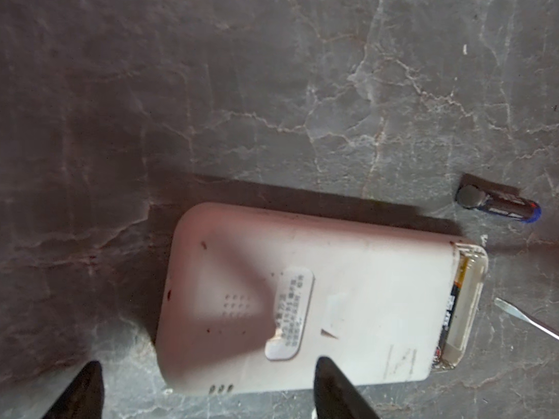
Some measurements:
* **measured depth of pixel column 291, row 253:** 0.108 meters
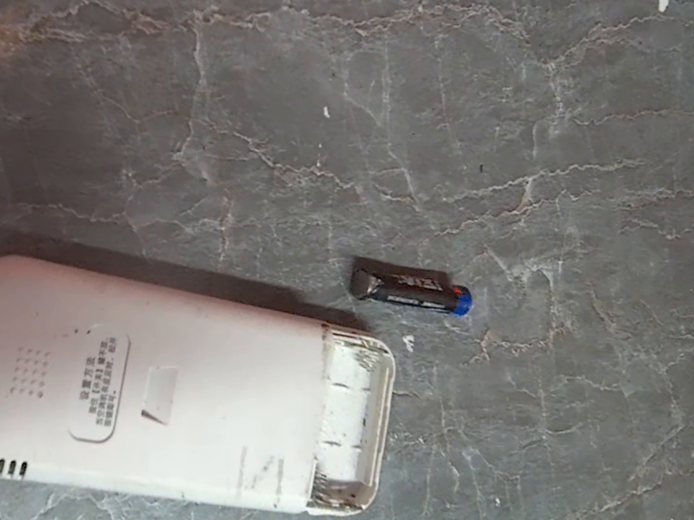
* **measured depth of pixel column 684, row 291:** 0.306 meters
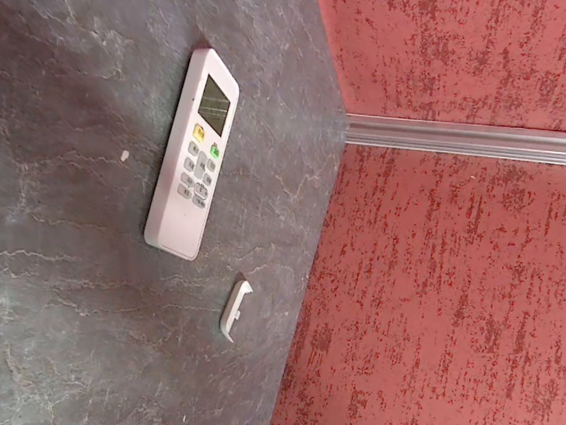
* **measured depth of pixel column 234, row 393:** 0.477 meters
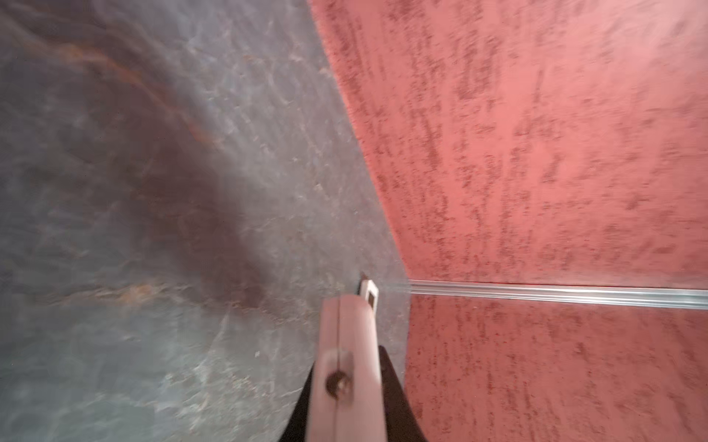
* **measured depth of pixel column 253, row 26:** 0.226 meters
